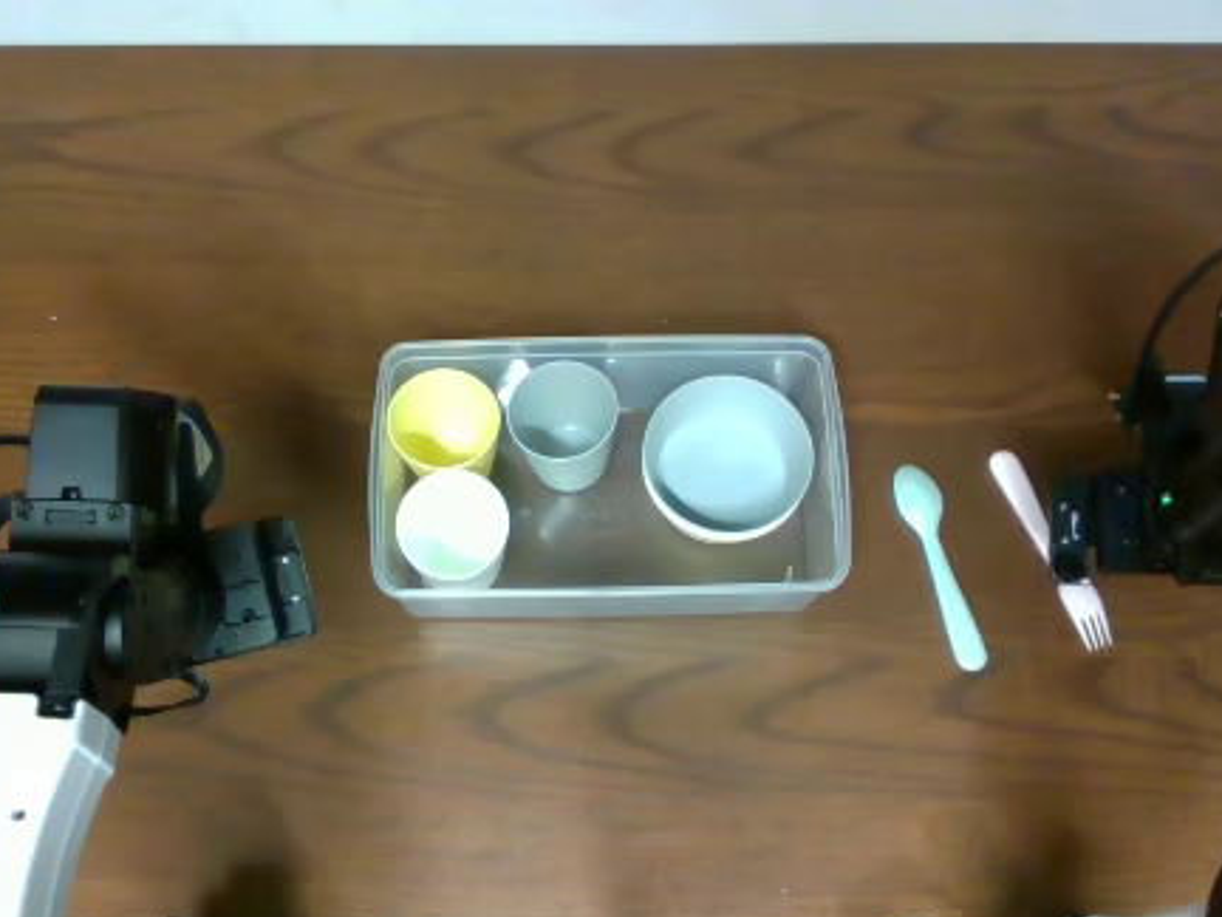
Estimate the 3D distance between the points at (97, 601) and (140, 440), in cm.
10.4
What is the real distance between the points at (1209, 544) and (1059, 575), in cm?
9.1
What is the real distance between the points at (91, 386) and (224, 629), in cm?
16.2
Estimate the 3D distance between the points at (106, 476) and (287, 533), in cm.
15.6
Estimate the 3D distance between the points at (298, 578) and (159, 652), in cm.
15.4
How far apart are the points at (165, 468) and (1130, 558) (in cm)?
54.1
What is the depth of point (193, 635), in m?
0.60
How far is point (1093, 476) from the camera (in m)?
0.78
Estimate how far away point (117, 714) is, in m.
0.49
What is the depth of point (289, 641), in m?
0.67
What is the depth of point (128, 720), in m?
0.50
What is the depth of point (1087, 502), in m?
0.78
